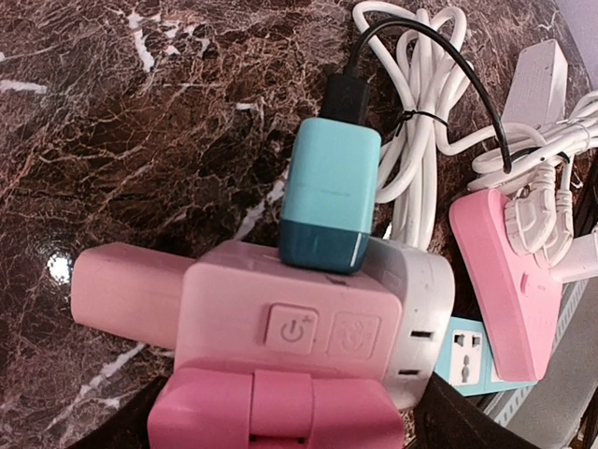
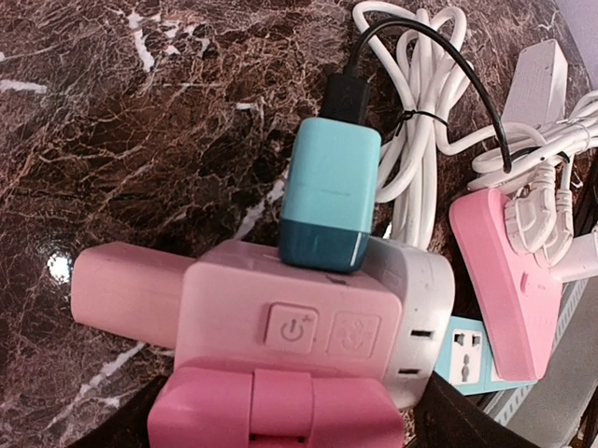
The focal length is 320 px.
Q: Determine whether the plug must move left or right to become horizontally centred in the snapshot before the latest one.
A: left
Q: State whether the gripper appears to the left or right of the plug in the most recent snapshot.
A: left
